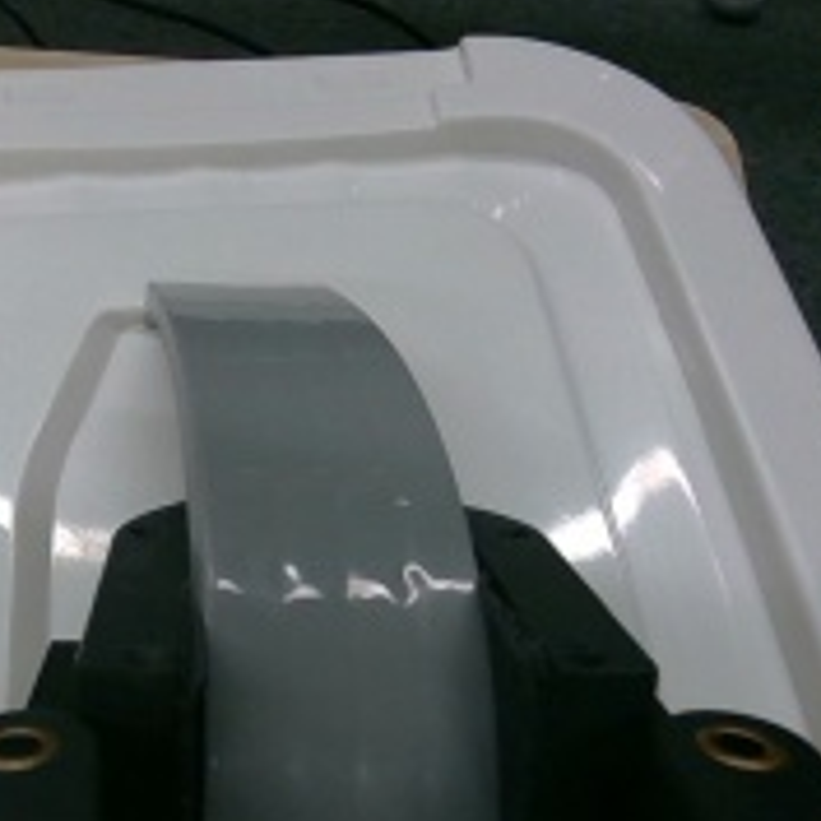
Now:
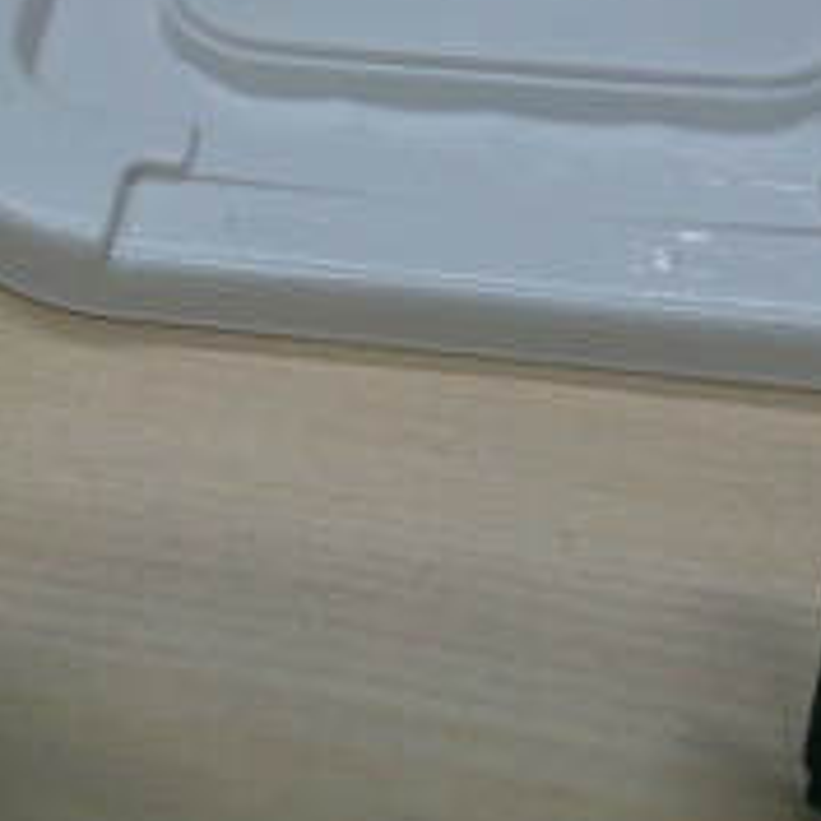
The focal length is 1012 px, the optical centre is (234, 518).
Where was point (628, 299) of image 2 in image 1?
out of view
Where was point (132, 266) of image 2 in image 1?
out of view
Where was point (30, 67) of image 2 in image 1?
out of view
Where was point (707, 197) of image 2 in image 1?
out of view
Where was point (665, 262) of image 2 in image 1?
out of view
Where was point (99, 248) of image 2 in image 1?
out of view
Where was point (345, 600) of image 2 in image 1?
out of view
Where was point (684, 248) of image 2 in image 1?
out of view
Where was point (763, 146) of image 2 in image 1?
out of view
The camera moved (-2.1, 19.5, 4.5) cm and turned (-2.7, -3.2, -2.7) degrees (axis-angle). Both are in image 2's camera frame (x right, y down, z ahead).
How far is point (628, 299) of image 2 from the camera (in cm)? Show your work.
In image 1: out of view, so can't triangulate
Depth by eye ≈ 11.5 cm
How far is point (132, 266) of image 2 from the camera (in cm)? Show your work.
In image 1: out of view, so can't triangulate
Depth by eye ≈ 12.2 cm
